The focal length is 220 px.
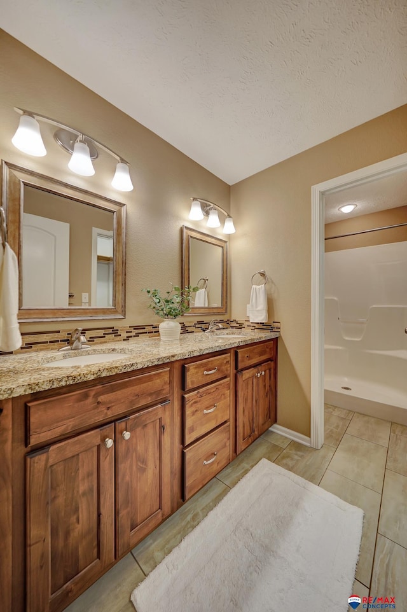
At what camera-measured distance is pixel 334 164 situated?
1.75 m

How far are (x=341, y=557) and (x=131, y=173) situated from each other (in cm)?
245

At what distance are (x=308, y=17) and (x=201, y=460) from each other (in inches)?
90.3

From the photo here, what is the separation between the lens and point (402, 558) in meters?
1.00

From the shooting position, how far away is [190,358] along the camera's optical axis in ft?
4.00

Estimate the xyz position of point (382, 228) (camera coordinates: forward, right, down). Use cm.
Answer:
(267, 213, -92)

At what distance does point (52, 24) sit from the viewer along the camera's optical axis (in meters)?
1.08

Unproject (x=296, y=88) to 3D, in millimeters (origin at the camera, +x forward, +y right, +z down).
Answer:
(1367, 564, -1327)

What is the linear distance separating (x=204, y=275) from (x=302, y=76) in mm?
1454

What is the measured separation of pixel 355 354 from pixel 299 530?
7.74ft

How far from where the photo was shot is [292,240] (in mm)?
1959

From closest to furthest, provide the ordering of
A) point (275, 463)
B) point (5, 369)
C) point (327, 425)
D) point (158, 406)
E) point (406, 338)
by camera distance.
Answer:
1. point (5, 369)
2. point (158, 406)
3. point (275, 463)
4. point (327, 425)
5. point (406, 338)

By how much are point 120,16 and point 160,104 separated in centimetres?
46

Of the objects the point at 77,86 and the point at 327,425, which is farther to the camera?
the point at 327,425

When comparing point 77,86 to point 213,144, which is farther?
point 213,144

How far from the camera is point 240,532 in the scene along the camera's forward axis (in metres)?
1.12

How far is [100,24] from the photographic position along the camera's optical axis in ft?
3.51

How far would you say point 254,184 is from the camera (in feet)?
7.34

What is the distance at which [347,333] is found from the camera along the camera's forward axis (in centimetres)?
303

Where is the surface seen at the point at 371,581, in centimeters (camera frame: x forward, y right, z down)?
(93, 69, 114)

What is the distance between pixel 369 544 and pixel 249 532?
22.2 inches

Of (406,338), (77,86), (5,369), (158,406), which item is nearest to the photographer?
(5,369)

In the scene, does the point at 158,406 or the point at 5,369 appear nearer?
the point at 5,369
